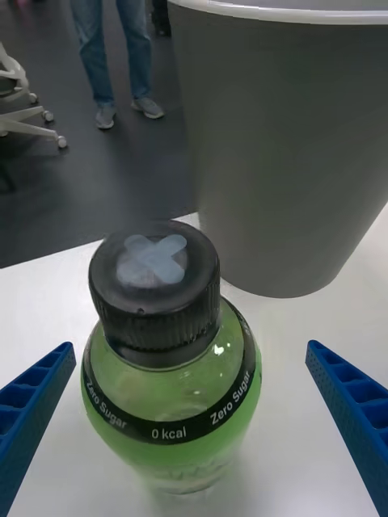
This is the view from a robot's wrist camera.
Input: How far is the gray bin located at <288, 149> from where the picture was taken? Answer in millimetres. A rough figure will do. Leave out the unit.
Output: 181
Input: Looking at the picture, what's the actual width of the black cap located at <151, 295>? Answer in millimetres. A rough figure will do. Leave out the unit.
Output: 29
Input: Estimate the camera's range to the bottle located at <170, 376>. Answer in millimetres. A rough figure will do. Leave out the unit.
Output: 83
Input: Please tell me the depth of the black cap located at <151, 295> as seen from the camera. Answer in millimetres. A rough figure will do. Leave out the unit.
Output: 66
